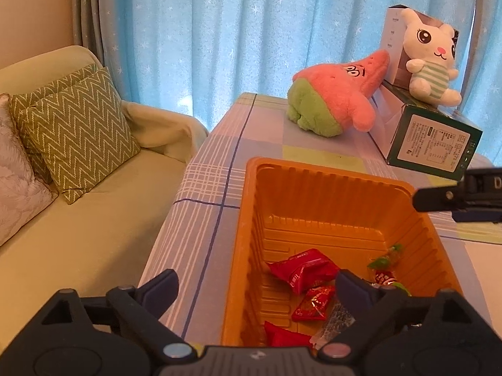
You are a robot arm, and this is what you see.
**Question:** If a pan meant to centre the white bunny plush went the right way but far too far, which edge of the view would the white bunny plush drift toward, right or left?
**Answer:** left

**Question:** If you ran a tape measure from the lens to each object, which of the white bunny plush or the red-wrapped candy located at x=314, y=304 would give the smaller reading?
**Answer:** the red-wrapped candy

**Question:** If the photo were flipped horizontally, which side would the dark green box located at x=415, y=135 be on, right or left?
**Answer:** left

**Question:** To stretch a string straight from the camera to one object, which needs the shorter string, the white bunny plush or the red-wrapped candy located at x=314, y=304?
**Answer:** the red-wrapped candy

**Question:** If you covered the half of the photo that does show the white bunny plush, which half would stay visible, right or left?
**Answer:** left

